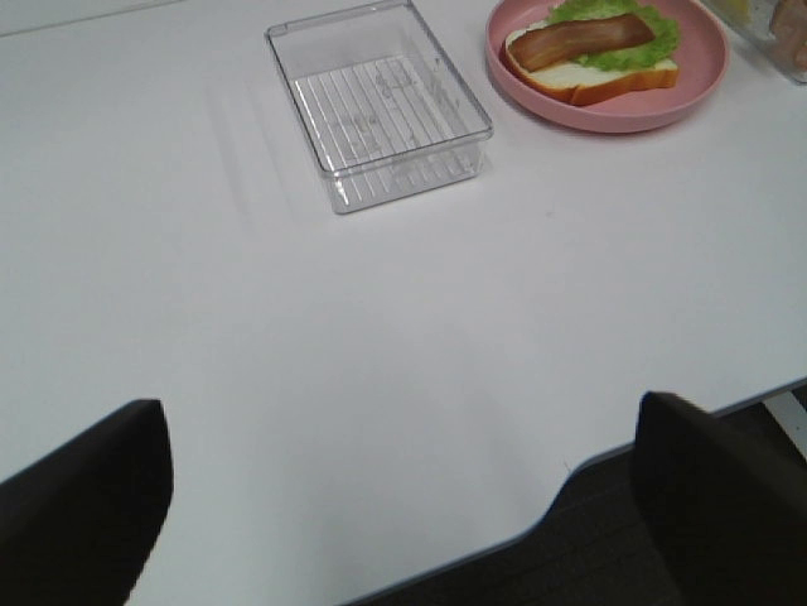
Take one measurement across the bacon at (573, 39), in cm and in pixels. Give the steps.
Physical span ~ 12.5 cm
Opposite edges: (512, 55), (644, 22)
Apparent span = sqrt((644 - 512)**2 + (55 - 22)**2) = 136 px
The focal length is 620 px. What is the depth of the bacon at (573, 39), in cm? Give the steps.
Depth = focal length * physical span / apparent span = 620 * 12.5 / 136 = 57.0 cm
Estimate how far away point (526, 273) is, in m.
0.44
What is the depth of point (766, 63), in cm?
58.1
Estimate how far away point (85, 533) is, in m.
0.09
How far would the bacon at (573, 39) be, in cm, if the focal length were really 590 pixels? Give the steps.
Depth = focal length * physical span / apparent span = 590 * 12.5 / 136 = 54.2 cm
